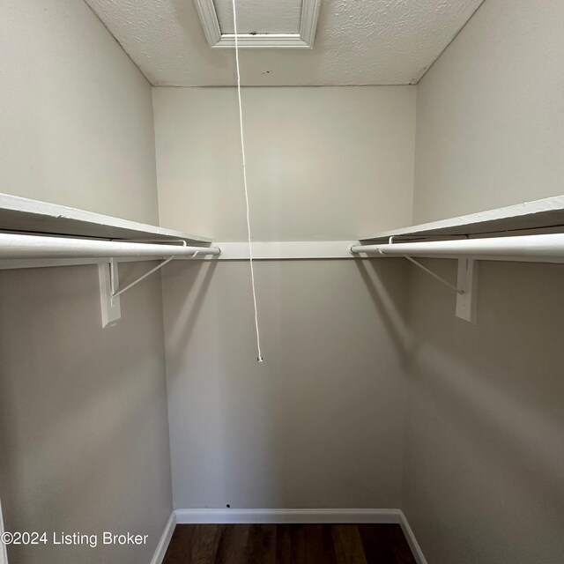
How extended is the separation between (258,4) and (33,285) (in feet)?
3.47

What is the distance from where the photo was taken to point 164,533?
1248 mm

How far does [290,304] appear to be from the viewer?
4.29 ft

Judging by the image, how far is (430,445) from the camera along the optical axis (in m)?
1.11

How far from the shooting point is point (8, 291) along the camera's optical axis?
562mm

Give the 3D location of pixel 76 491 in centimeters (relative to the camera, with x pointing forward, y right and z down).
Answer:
(73, -59, 60)

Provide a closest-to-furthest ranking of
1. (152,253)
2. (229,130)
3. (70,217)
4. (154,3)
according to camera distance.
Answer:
(70,217), (152,253), (154,3), (229,130)

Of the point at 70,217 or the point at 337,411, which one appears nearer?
the point at 70,217

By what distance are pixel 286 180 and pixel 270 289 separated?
55 centimetres

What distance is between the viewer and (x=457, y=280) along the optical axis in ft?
2.97

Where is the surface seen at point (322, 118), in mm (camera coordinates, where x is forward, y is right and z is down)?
(1230, 197, -786)

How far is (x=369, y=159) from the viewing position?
1.25 metres

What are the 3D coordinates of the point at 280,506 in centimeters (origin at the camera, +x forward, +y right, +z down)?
(137, -1, 120)

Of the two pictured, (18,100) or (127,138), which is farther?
(127,138)

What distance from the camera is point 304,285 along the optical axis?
130 centimetres

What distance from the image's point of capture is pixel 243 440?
135cm

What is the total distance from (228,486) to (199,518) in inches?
9.2

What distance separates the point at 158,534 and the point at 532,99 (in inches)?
83.1

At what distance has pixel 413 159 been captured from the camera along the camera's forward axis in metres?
1.25

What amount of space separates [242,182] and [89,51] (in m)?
0.66

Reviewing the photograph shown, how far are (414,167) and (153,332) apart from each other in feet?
4.86

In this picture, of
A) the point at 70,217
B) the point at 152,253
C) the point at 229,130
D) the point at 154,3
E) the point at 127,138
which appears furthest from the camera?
the point at 229,130
